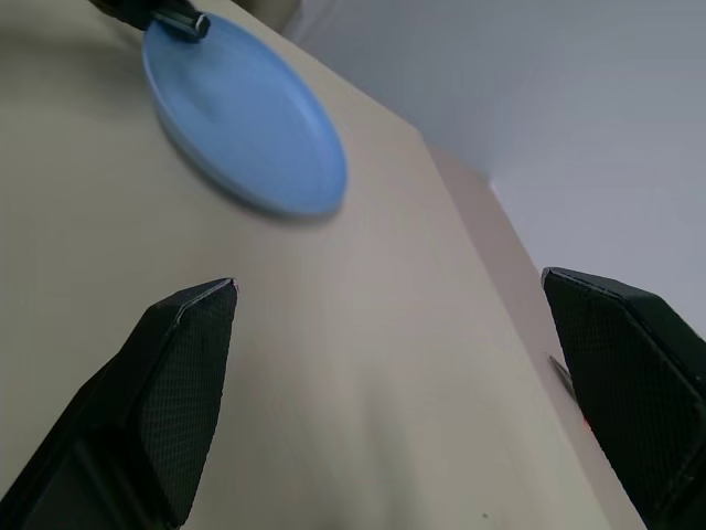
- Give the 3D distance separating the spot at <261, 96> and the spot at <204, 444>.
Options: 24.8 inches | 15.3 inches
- 15.3 inches
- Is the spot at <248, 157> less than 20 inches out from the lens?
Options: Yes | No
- Yes
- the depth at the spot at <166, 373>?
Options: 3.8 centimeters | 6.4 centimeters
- 6.4 centimeters
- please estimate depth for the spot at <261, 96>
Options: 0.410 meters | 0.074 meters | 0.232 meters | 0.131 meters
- 0.410 meters
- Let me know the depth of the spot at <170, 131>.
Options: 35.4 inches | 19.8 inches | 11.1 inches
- 11.1 inches
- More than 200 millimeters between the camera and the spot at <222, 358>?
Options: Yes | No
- No
